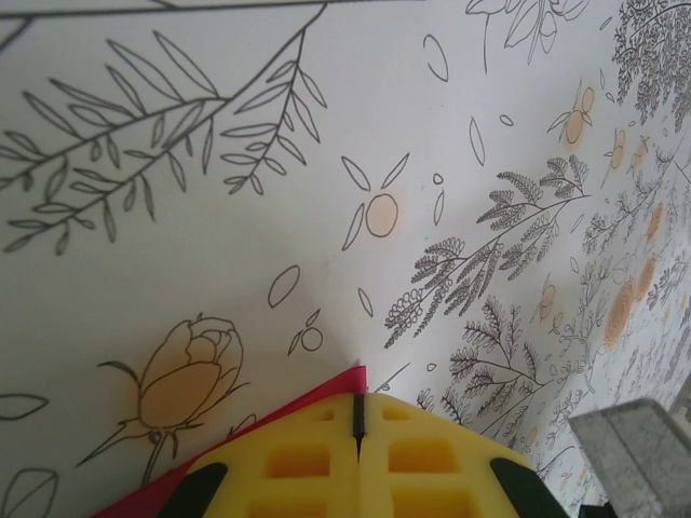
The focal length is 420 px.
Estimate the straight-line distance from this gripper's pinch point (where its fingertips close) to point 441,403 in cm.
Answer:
3.8

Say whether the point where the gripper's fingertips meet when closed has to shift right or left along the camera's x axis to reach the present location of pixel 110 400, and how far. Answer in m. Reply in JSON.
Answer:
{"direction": "left", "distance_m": 0.036}

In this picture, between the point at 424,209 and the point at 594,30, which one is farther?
the point at 594,30

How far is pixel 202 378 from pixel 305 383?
22 mm

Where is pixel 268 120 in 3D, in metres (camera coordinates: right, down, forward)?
(-0.012, -0.021, 0.064)

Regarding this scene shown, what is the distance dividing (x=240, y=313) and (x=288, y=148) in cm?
2.8

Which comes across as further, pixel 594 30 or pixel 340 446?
pixel 594 30

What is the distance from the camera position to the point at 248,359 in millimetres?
73

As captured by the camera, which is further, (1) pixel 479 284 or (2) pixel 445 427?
(1) pixel 479 284

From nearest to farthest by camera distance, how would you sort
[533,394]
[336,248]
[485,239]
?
[336,248], [485,239], [533,394]

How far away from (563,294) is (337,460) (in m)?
0.134

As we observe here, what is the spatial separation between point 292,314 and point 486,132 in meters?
0.066

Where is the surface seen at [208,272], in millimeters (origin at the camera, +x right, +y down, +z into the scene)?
(-21, 2, 64)

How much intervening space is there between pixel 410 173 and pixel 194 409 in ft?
0.200

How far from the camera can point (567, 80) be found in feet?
0.410

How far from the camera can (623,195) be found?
0.185m

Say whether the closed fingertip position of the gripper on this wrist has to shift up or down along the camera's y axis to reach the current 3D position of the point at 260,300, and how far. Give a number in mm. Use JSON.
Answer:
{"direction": "up", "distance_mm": 27}

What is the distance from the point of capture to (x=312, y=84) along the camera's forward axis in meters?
0.068

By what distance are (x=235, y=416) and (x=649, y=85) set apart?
20.2 centimetres

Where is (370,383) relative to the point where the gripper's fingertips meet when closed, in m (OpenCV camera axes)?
(0.003, -0.006, 0.004)

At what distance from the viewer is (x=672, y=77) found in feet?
0.623

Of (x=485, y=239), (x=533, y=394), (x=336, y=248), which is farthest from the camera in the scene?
(x=533, y=394)

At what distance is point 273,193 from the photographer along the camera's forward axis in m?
0.068

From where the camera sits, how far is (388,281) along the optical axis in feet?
0.303

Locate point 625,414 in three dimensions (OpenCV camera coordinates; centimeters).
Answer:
(7.3, 4.1, 10.9)

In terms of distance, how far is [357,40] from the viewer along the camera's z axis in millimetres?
72

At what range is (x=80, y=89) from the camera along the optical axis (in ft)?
0.157
